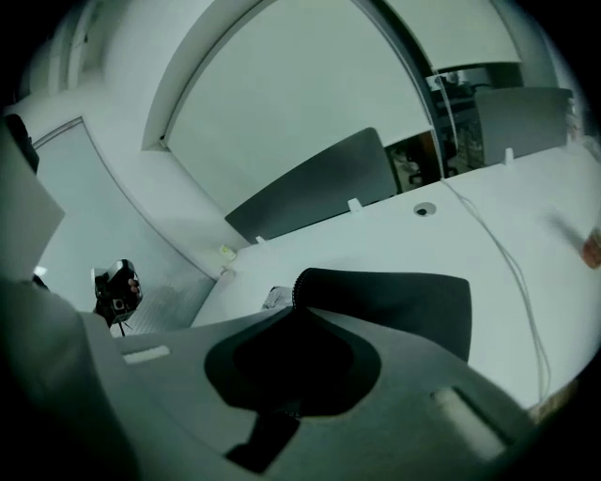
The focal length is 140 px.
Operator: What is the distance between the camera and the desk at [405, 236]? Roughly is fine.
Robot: Roughly 0.32 m
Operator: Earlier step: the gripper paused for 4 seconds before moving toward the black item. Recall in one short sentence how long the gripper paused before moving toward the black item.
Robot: The gripper paused for 4 seconds.
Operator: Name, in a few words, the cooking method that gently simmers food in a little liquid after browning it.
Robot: Braising
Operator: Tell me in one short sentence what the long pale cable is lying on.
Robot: The cable is lying on the white table.
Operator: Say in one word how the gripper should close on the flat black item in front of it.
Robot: Gently
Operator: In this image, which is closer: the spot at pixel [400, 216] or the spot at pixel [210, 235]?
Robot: The spot at pixel [400, 216]
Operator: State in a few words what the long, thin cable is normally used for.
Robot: Carrying power or data
